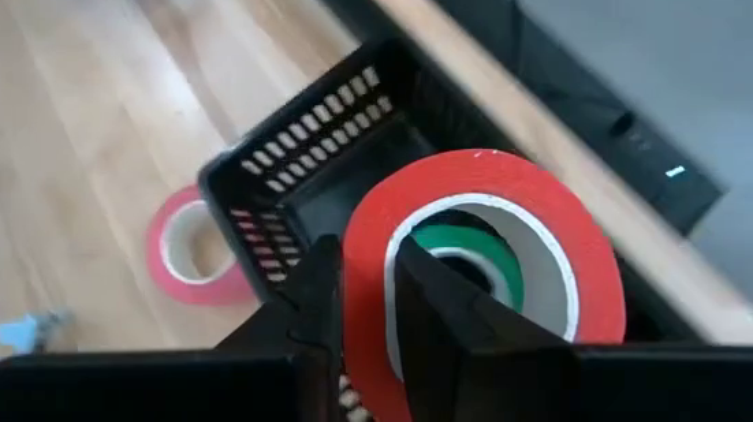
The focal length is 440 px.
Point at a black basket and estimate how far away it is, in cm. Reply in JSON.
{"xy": [380, 115], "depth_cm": 22.6}
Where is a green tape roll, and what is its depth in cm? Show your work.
Pixel: (465, 243)
Edges: (435, 225), (524, 287)
Span in pixels = sqrt((524 - 435)^2 + (287 - 225)^2) = 108 px
Actual span: about 2.7 cm
Distance from the camera = focal length * actual span / span in pixels = 440 * 2.7 / 108 = 11.0 cm
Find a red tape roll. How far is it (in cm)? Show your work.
Pixel: (219, 290)
Edges: (161, 208), (213, 304)
Span in pixels = sqrt((213 - 161)^2 + (304 - 208)^2) = 109 px
Actual span: about 5.9 cm
Distance from the camera = focal length * actual span / span in pixels = 440 * 5.9 / 109 = 23.8 cm
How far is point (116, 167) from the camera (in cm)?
28.2
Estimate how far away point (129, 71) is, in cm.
30.1
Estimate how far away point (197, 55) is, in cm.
28.9
